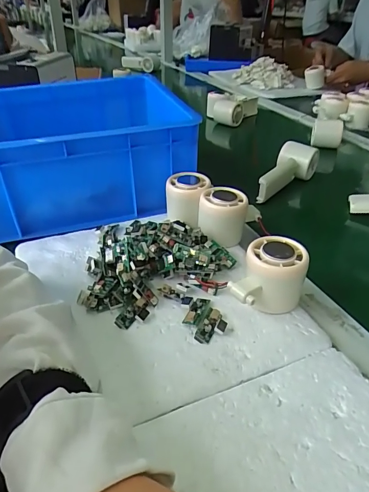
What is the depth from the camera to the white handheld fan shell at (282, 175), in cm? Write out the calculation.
Edges: (303, 144), (260, 204)
True size across the line of sight: about 11.8 cm
Size in the image = sqrt((303 - 260)^2 + (204 - 144)^2) = 74 px
Focal length: about 380 px
Distance = focal length * true size / size in the image = 380 * 11.8 / 74 = 60.6 cm
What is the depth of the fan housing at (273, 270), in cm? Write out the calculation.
Edges: (289, 238), (255, 309)
True size across the line of sight: about 7.3 cm
Size in the image = sqrt((289 - 255)^2 + (309 - 238)^2) = 79 px
Distance = focal length * true size / size in the image = 380 * 7.3 / 79 = 35.1 cm
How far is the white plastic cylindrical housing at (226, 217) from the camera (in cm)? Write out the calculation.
Edges: (225, 186), (225, 247)
True size across the line of sight: about 7.2 cm
Size in the image = 247 - 186 = 61 px
Distance = focal length * true size / size in the image = 380 * 7.2 / 61 = 44.9 cm
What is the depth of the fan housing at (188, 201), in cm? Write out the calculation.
Edges: (193, 172), (193, 228)
True size across the line of sight: about 7.2 cm
Size in the image = 228 - 172 = 56 px
Distance = focal length * true size / size in the image = 380 * 7.2 / 56 = 48.9 cm
